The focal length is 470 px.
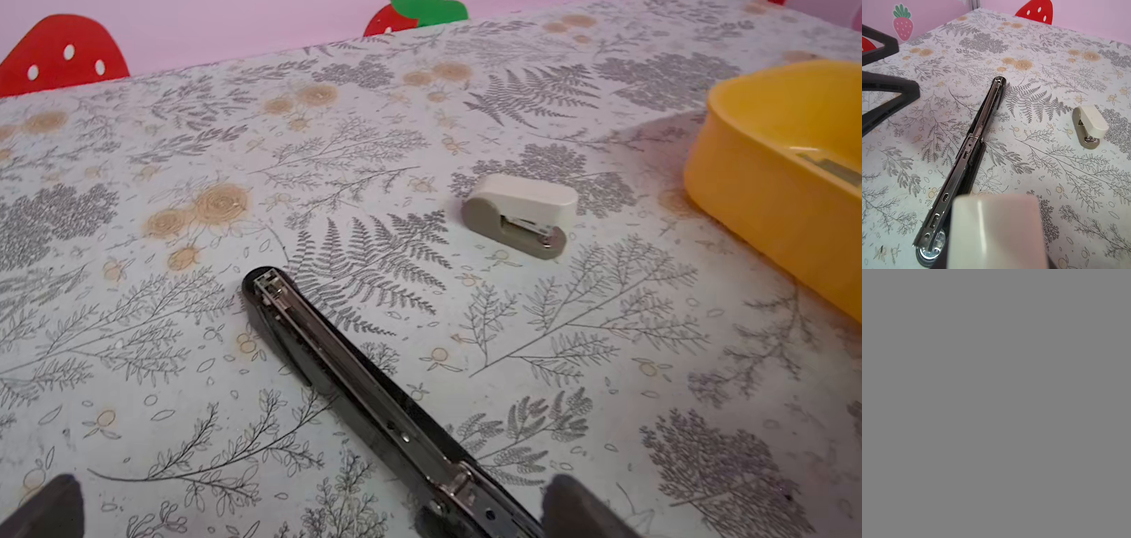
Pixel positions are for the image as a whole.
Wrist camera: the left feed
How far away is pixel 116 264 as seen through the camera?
0.27 m

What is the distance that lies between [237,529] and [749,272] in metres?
0.33

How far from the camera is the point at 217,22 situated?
0.48m

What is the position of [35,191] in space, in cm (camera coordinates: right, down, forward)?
(-30.6, -5.5, 30.3)

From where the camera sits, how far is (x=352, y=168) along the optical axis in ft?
1.22

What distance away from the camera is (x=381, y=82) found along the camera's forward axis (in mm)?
470

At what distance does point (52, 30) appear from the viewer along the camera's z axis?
39.6cm

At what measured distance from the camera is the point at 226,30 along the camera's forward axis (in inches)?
19.18

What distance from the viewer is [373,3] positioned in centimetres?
56.0

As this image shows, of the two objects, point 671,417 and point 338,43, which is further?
point 338,43

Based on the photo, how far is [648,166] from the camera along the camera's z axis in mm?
417

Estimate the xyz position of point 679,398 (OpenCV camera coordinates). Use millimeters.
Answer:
(119, 59, 279)

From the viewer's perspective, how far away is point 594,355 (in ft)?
0.94

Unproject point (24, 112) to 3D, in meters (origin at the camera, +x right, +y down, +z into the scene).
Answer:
(-0.390, -0.140, 0.367)

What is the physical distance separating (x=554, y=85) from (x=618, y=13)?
22.7 cm

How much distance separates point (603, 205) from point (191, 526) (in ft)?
1.06

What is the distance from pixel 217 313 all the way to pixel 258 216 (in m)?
0.08

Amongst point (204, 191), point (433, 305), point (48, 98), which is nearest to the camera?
point (433, 305)

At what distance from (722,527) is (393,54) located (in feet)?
1.49

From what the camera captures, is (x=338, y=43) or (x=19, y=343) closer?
(x=19, y=343)

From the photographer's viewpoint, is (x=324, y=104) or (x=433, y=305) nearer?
(x=433, y=305)

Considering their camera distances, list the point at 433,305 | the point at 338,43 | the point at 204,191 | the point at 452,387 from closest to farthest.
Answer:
the point at 452,387
the point at 433,305
the point at 204,191
the point at 338,43

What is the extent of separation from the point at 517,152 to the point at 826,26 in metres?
0.48
